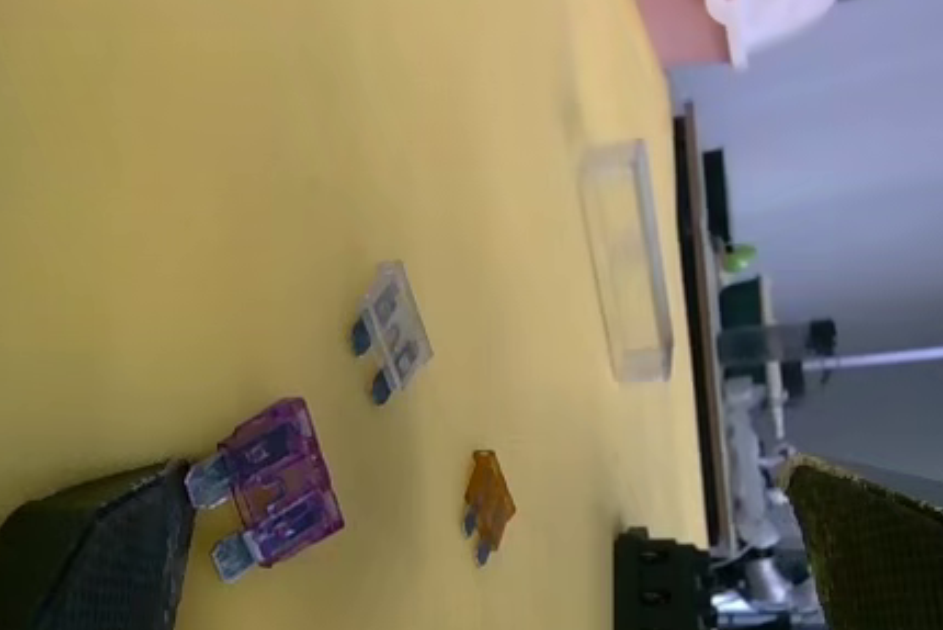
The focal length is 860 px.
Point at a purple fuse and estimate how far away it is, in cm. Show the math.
Location: (268, 466)
Edges: (239, 428), (287, 555)
Size in pixels = sqrt((287 - 239)**2 + (555 - 428)**2) = 136 px
Real size ~ 1.6 cm
Distance from the camera = focal length * real size / size in pixels = 860 * 1.6 / 136 = 10.1 cm
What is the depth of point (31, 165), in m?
0.080
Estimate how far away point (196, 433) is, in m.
0.099
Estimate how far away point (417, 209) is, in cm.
16.8
